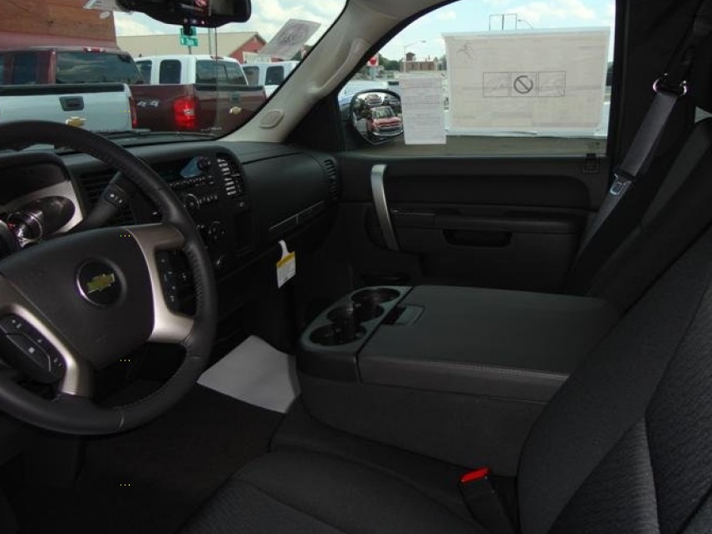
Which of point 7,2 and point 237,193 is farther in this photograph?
point 7,2

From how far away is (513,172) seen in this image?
87.9 inches

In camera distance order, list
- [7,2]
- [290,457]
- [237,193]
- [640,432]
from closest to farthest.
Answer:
[640,432], [290,457], [237,193], [7,2]

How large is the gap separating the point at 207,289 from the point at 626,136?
4.95ft

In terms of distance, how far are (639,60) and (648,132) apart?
0.33 m

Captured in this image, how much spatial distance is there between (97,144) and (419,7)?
1.34 metres

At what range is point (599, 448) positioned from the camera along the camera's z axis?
82 centimetres

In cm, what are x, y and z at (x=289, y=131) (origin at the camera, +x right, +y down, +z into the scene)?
(-26, -53, 241)

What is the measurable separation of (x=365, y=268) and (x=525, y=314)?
1.14 m

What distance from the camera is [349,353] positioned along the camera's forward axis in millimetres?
1348

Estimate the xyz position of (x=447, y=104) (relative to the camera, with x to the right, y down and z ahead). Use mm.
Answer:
(332, -591, 2204)

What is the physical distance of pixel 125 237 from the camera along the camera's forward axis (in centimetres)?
110

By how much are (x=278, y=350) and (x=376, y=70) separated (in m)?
1.16

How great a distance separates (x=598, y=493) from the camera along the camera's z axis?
753 millimetres

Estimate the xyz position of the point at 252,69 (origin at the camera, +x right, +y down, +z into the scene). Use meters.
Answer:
(-0.38, -0.73, 2.26)

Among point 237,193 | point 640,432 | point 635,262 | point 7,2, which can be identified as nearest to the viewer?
point 640,432

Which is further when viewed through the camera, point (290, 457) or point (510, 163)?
point (510, 163)

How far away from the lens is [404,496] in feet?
3.53

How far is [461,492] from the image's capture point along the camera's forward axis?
1.17 meters

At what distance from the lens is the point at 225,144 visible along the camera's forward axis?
2047 mm

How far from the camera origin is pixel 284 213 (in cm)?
208

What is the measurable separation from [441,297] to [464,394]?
0.45m

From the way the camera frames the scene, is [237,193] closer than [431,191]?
Yes
